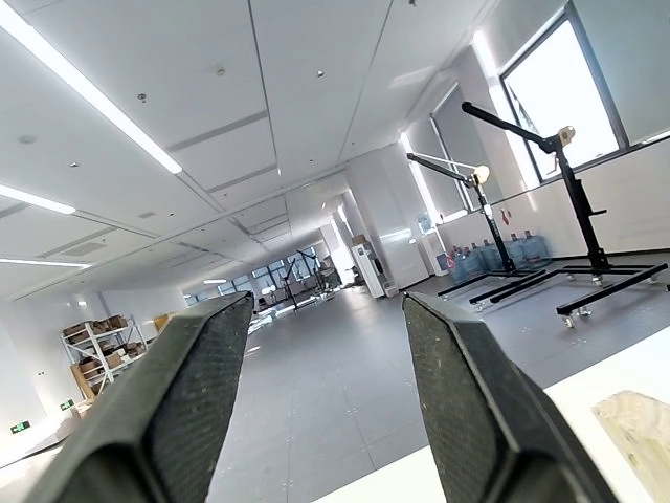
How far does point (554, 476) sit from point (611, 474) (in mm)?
426

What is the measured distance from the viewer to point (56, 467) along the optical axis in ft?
0.13

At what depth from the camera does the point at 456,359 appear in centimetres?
6.6

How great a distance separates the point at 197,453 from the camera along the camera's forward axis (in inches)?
2.63

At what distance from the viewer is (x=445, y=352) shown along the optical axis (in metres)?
0.07

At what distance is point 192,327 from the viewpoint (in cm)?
6.8

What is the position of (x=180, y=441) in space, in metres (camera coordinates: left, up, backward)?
(0.030, -0.033, -0.063)

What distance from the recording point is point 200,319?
73 mm

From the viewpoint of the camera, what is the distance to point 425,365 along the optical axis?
0.08 metres

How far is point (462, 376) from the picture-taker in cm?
6.4

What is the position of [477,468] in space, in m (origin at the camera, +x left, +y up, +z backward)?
(-0.028, -0.038, -0.063)

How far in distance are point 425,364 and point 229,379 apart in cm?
4.9

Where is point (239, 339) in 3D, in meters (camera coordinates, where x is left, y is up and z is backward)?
(0.025, -0.017, -0.083)

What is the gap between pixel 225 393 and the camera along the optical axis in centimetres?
7.4
